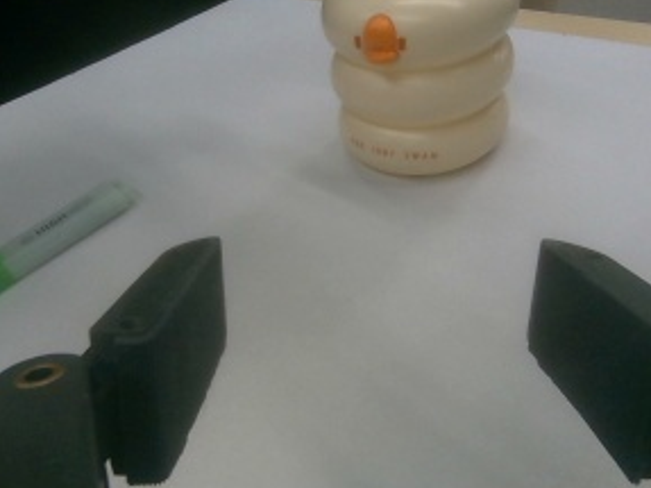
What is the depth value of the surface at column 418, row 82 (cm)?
Depth: 24.3cm.

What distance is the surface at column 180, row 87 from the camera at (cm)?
Around 43.6cm.

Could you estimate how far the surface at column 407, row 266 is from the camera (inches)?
9.4in.

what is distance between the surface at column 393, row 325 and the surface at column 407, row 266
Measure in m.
Estimated: 0.036m.

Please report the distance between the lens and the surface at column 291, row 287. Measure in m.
0.242m from the camera.

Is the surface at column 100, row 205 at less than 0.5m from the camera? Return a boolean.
true

